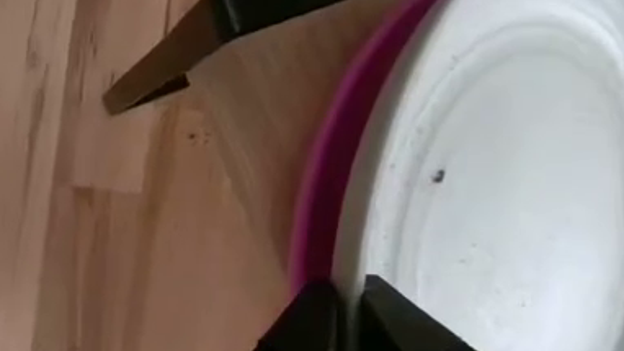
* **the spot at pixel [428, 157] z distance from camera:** 13.5 cm.
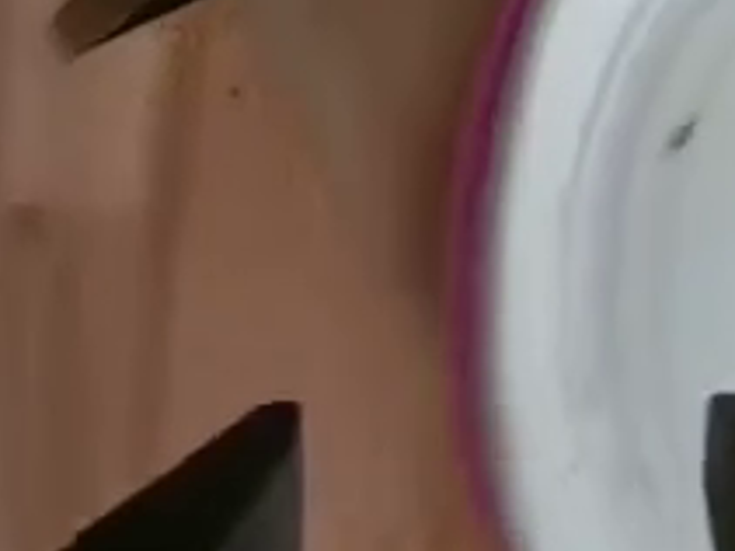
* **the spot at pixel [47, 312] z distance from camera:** 28.8 cm.
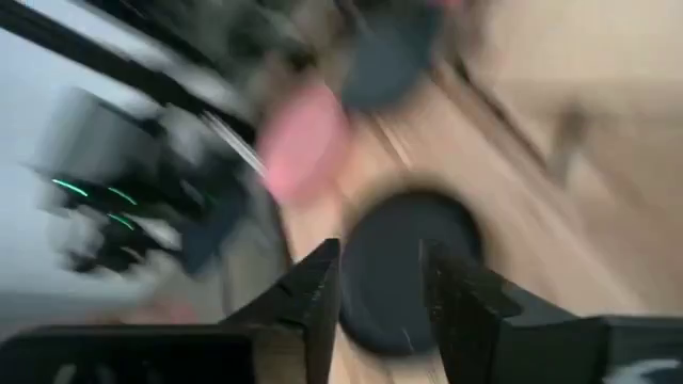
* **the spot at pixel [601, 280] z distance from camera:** 25.7 cm.
